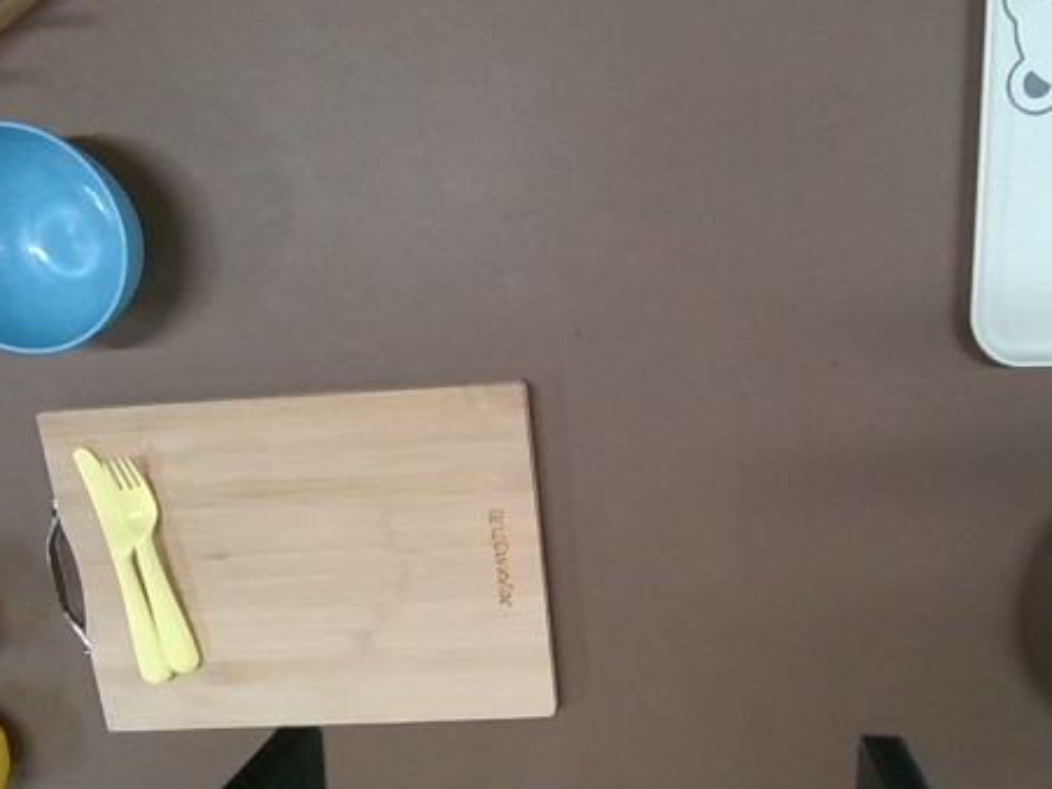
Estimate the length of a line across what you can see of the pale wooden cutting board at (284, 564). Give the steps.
Physical size ≈ 32.2 cm
Endpoints: (83, 577), (539, 548)
Size in pixels = √((539 − 83)² + (577 − 548)²) = 457 px
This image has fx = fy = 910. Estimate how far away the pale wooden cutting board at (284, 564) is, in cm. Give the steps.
Depth = focal length × physical size ÷ size in pixels = 910 × 32.2 ÷ 457 = 64.1 cm
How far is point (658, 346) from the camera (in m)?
0.590
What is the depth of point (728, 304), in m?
0.582
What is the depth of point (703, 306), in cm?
58.3
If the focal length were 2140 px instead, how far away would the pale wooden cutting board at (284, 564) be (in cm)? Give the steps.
Depth = focal length × physical size ÷ size in pixels = 2140 × 32.2 ÷ 457 = 150.8 cm
